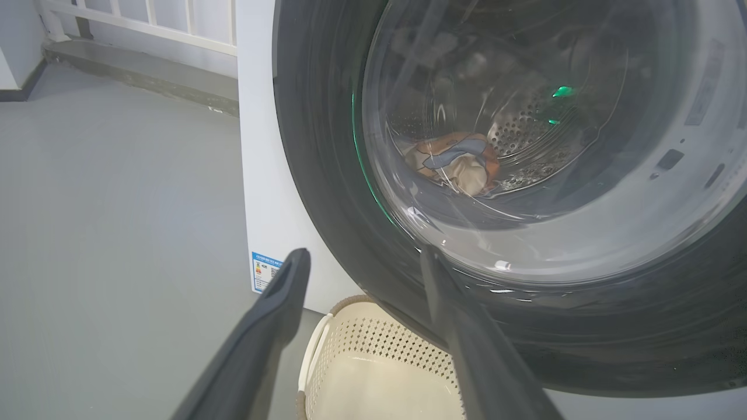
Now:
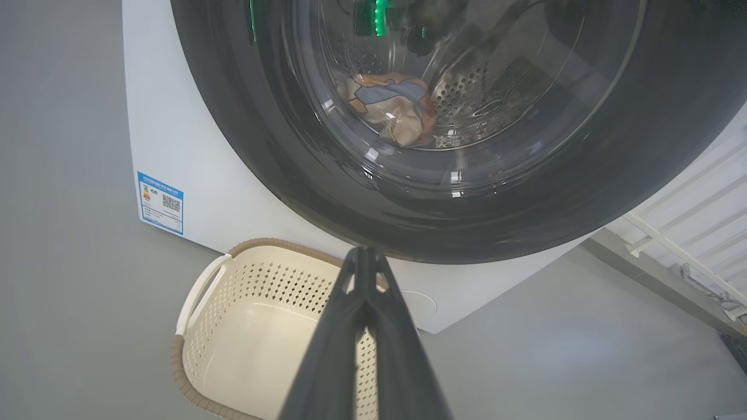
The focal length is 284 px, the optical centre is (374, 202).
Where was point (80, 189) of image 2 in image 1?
[202, 267]
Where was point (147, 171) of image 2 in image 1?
[259, 250]
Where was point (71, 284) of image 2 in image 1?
[204, 350]
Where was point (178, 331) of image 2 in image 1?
[300, 388]
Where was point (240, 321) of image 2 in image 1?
[342, 376]
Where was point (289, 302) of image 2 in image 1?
[382, 354]
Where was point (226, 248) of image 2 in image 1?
[325, 308]
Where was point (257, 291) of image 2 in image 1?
[352, 346]
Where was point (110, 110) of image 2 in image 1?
[217, 198]
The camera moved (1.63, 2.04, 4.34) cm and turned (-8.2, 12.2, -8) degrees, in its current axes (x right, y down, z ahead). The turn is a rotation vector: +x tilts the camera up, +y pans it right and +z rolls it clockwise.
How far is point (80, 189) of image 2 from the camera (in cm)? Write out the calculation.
In image 1: (202, 267)
Lens distortion: too large to triangulate
Depth by eye ≈ 43.7 cm
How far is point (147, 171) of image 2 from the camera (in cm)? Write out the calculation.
In image 1: (259, 250)
Lens distortion: too large to triangulate
Depth by eye ≈ 36.4 cm
